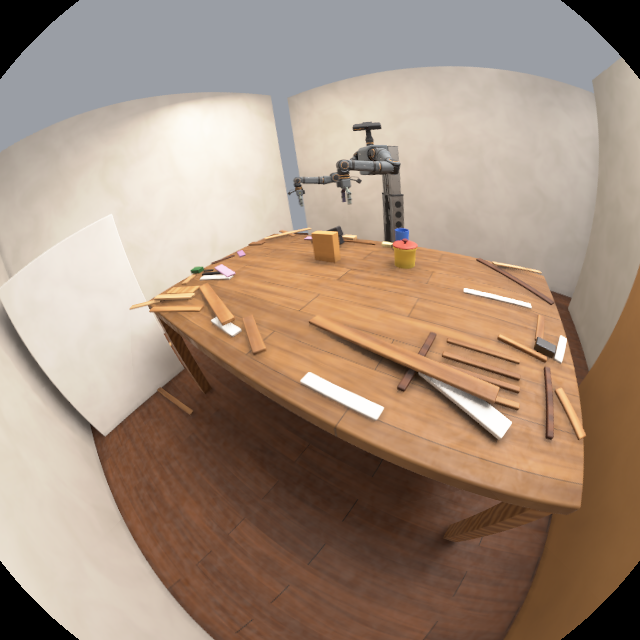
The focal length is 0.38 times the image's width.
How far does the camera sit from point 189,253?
88.33 inches

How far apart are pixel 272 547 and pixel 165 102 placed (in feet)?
11.408

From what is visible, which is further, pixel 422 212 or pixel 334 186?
pixel 334 186

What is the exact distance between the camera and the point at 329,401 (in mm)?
496

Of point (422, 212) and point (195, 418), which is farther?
point (422, 212)

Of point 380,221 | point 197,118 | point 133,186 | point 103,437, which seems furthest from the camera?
point 380,221

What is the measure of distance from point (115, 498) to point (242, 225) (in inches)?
116.65

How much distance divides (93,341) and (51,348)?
322mm

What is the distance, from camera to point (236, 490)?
0.946m

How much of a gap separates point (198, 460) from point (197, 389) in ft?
1.889

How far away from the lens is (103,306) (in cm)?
109.3

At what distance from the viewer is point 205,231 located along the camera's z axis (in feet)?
7.615

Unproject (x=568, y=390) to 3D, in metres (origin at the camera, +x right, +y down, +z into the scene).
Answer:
(0.628, 0.178, 0.357)

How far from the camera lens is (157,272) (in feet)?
6.558

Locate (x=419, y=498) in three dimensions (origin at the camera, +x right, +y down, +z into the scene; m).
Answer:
(0.450, 0.807, 0.817)

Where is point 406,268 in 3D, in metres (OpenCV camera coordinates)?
(0.368, -0.219, 0.967)

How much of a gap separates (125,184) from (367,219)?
288.2 cm

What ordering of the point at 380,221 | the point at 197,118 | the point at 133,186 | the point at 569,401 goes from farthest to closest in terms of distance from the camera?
the point at 380,221, the point at 197,118, the point at 133,186, the point at 569,401

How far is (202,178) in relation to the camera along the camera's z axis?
2062 mm

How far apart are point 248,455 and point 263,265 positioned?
3.335ft

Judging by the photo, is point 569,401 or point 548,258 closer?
point 569,401

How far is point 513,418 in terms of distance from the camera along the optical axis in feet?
1.194

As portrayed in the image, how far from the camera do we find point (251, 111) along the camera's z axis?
7.038 ft
